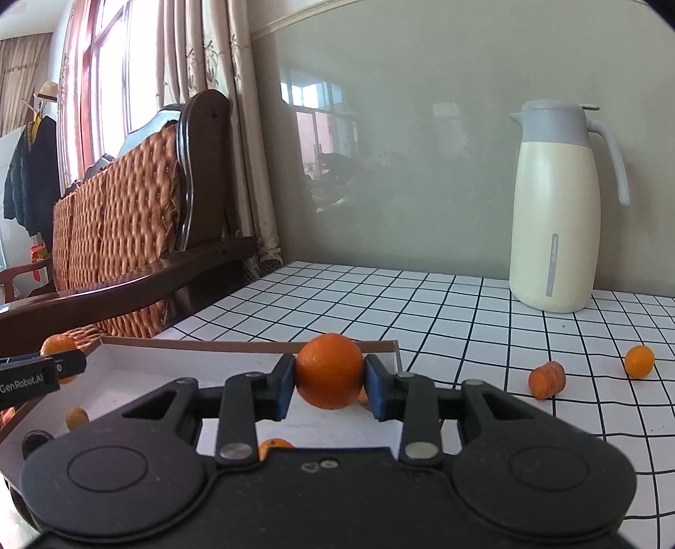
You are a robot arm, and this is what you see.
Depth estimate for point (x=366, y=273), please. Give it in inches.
21.5in
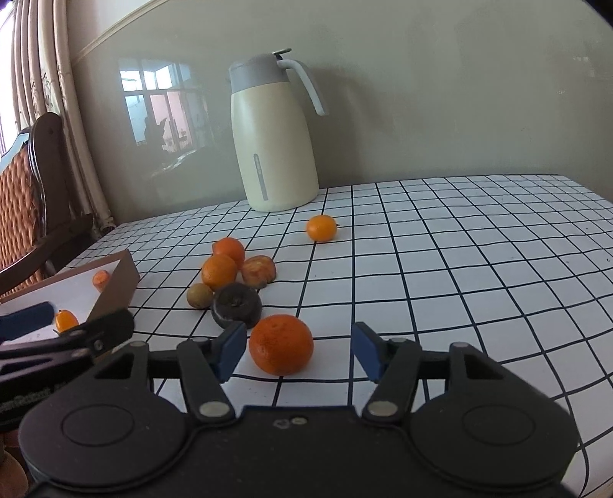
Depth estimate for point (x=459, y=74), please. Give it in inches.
16.3in
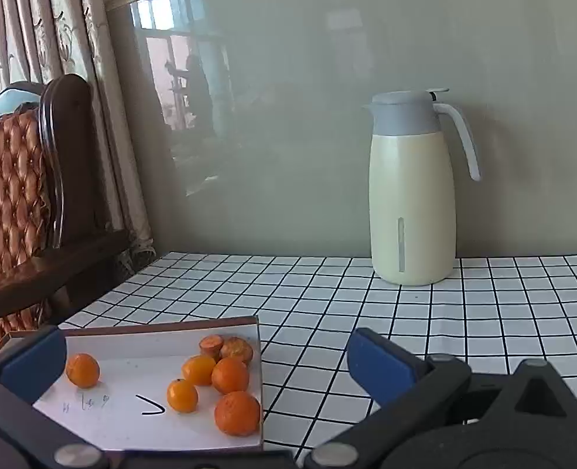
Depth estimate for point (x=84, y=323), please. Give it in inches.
23.4in
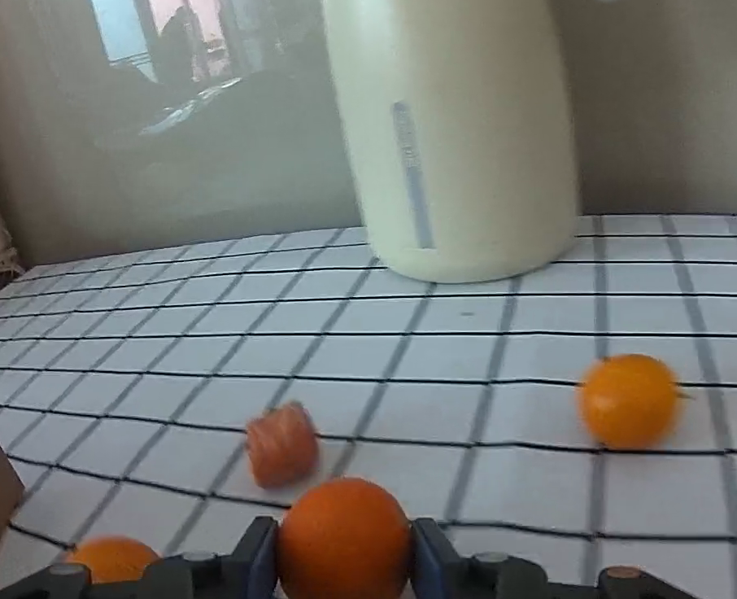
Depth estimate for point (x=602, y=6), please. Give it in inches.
14.1in
